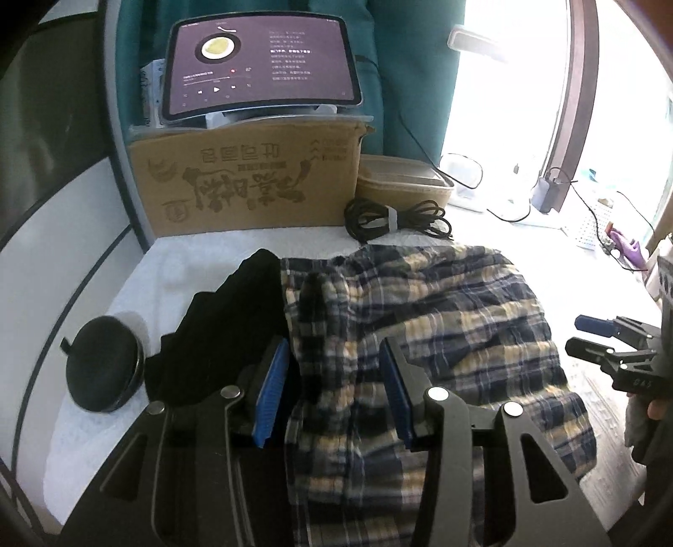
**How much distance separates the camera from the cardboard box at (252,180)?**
258 millimeters

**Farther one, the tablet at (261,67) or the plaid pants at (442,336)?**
the tablet

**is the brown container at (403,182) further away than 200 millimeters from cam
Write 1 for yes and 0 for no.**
1

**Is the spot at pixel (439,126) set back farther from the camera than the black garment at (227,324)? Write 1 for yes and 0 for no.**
1

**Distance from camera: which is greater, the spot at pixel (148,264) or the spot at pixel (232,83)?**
the spot at pixel (148,264)

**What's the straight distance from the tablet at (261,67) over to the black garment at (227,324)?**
283 millimeters

